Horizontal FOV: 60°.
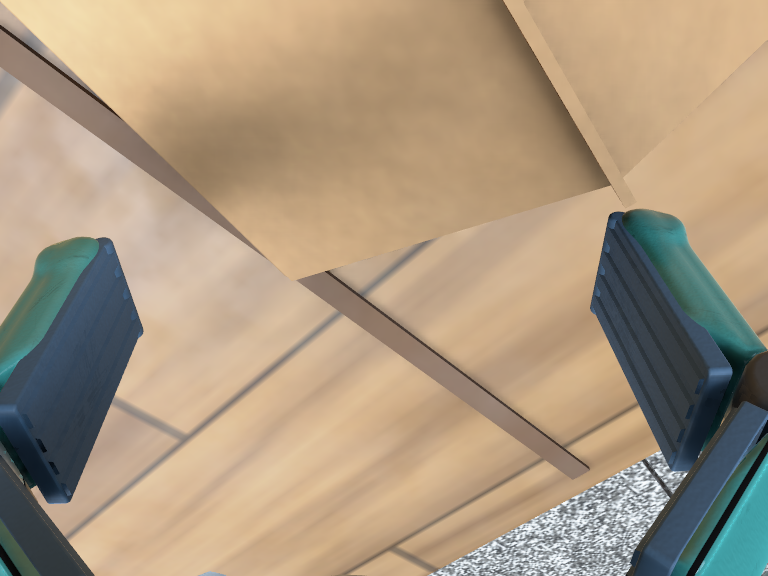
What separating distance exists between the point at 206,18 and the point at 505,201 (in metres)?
0.064

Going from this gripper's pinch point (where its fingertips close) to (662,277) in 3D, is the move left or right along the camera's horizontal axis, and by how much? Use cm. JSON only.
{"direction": "right", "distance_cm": 5.1}

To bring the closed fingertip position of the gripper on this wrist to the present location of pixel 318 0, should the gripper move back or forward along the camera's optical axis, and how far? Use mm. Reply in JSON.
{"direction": "back", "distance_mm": 30}

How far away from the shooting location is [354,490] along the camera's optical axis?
1.047 feet

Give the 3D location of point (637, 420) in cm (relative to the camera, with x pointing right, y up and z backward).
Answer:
(11.3, -5.9, -29.4)

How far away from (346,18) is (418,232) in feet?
0.160

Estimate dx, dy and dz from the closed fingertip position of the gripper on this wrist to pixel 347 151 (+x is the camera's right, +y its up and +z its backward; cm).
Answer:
(-0.3, 2.3, 0.7)

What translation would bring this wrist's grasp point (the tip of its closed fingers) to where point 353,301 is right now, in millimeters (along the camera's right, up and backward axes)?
(-7, -9, -109)

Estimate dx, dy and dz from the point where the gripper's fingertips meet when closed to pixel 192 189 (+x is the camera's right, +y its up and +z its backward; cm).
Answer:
(-5.8, 2.9, -7.9)

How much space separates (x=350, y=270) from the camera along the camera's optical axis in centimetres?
23.9

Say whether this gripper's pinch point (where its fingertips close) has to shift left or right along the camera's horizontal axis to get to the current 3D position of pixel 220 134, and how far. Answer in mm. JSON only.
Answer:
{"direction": "left", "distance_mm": 30}

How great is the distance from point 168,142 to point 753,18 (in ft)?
0.380

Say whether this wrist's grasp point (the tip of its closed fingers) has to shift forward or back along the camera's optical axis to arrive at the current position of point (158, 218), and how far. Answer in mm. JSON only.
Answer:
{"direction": "forward", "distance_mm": 87}

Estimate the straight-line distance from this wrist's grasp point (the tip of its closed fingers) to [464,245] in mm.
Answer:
104

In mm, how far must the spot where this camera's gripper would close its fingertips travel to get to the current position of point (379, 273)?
104

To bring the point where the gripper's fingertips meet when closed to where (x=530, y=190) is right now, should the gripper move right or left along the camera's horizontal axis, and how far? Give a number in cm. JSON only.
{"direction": "right", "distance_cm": 3.1}

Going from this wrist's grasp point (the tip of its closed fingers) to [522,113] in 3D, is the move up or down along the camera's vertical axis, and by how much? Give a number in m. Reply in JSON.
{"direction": "up", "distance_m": 0.026}

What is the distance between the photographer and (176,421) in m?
0.285

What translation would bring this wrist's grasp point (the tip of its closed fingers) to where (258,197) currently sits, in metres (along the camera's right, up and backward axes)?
(-0.024, 0.017, -0.013)

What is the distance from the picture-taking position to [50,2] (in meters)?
0.124
